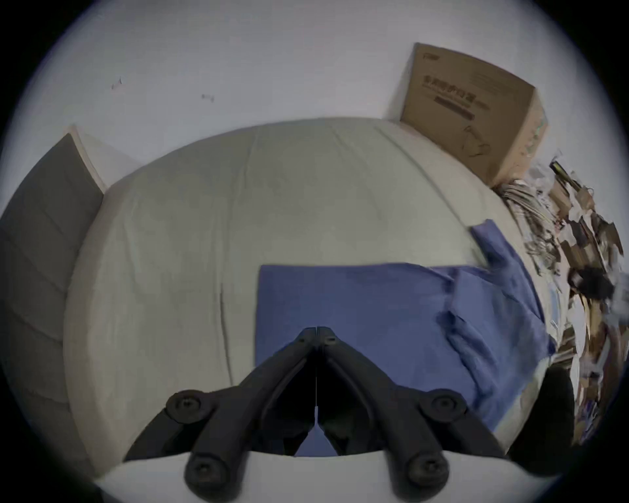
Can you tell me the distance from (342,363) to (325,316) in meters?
0.160

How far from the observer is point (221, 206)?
0.333 metres

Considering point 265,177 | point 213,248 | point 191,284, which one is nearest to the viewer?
point 191,284

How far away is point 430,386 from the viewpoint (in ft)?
0.570

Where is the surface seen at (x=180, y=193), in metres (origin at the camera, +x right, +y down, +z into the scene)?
(-0.326, -0.143, 0.362)

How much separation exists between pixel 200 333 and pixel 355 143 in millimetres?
614

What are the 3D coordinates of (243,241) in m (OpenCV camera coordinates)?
(-0.116, -0.018, 0.289)

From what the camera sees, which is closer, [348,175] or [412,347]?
[412,347]

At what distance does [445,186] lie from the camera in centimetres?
42.5

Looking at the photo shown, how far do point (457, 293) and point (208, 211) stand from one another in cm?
47.6

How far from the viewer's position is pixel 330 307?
9.28 inches

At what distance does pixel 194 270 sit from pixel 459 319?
41.9 centimetres

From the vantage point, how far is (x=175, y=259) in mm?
264

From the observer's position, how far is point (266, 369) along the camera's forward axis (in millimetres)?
68

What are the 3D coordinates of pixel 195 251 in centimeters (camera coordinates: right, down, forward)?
(-20.2, -0.2, 27.5)

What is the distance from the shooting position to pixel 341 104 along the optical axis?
0.636 m

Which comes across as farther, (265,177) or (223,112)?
(223,112)

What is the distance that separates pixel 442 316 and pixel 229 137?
76.8 cm

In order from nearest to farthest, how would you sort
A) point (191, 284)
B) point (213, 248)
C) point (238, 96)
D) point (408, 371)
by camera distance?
point (408, 371)
point (191, 284)
point (213, 248)
point (238, 96)

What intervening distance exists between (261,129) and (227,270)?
22.43 inches

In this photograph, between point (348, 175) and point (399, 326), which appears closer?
point (399, 326)

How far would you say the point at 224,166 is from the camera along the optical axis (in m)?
0.422

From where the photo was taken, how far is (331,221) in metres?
0.319
